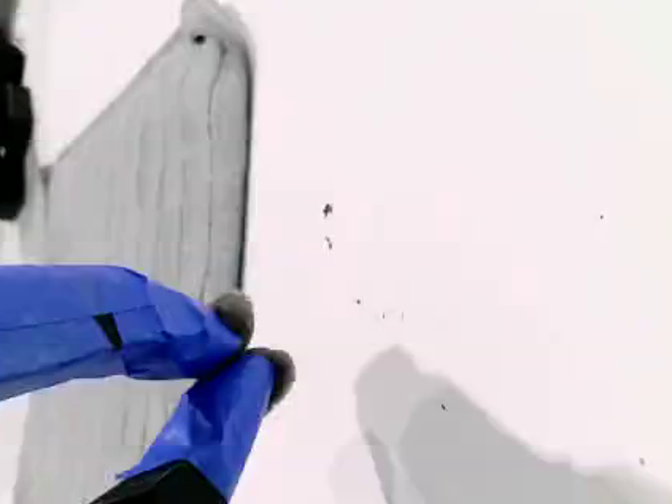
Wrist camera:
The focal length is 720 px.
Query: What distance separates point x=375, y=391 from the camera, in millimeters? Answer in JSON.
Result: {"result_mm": 141}
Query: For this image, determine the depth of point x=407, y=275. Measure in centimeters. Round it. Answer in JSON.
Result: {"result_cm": 14}
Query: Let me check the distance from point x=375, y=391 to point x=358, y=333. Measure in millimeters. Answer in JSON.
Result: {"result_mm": 13}
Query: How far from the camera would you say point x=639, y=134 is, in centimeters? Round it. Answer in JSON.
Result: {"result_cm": 11}
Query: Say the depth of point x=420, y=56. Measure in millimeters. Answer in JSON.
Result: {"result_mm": 147}
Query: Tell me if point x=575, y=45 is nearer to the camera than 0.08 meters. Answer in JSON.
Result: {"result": false}
